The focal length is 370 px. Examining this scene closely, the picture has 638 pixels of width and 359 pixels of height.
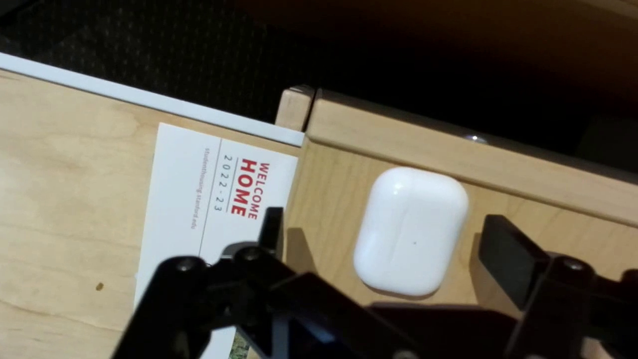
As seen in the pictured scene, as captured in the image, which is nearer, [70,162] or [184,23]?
[70,162]

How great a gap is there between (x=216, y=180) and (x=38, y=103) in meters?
0.112

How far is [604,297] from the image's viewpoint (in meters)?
0.111

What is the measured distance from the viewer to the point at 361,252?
0.601 feet

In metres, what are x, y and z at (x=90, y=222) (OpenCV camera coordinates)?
(-0.143, 0.026, 0.230)

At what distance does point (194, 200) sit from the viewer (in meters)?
0.221

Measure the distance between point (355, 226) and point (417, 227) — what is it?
0.030m

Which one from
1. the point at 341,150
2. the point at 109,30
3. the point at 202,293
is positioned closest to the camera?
the point at 202,293

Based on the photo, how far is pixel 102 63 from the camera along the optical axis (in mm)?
851

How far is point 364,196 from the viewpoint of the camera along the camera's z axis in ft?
0.597

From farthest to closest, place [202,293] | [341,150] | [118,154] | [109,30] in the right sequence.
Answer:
1. [109,30]
2. [118,154]
3. [341,150]
4. [202,293]

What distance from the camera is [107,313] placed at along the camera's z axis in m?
0.247

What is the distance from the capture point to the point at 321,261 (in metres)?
0.192

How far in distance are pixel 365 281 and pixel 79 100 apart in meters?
0.191

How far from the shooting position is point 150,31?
0.836 m

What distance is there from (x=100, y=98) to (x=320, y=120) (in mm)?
134

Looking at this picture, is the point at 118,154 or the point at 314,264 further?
the point at 118,154

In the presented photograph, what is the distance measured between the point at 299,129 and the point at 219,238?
3.37 inches

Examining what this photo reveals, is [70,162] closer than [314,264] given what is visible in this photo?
No

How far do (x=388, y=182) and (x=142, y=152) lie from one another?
0.145 metres

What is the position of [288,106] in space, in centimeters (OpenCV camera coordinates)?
(-2.0, -4.9, 24.0)

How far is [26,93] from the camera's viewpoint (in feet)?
0.694

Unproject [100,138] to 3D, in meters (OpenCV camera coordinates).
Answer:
(-0.129, -0.025, 0.217)
